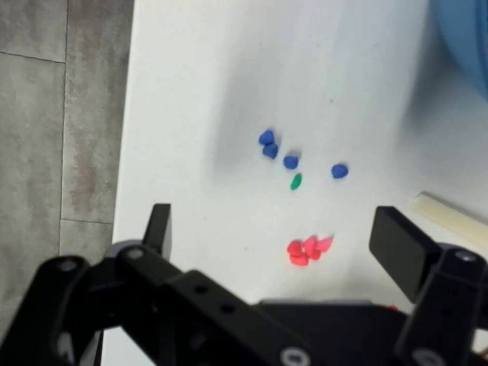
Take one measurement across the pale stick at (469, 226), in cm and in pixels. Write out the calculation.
Physical size ≈ 1.6 cm
Opposite edges: (464, 238), (475, 215)
Size in pixels = √((475 − 464)² + (238 − 215)²) = 25 px
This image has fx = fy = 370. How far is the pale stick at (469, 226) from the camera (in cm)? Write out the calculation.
Distance from the camera = focal length × physical size ÷ size in pixels = 370 × 1.6 ÷ 25 = 23.7 cm
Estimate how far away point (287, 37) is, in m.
0.182
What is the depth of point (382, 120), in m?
0.202
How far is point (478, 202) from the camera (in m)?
0.228
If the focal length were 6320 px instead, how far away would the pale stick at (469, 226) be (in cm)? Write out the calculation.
Distance from the camera = focal length × physical size ÷ size in pixels = 6320 × 1.6 ÷ 25 = 404.5 cm
